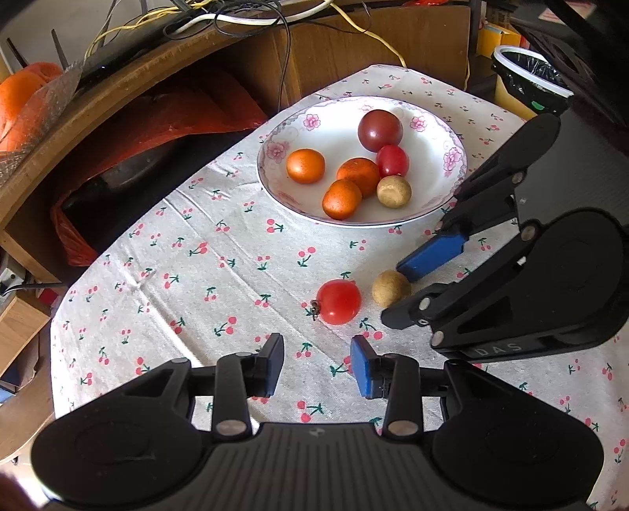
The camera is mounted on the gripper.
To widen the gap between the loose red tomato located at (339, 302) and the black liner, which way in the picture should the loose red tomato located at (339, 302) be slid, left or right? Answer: Left.
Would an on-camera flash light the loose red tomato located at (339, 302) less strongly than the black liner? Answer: No.
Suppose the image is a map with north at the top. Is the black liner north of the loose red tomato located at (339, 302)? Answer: Yes.
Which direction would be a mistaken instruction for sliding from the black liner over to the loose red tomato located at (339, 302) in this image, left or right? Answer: Right.
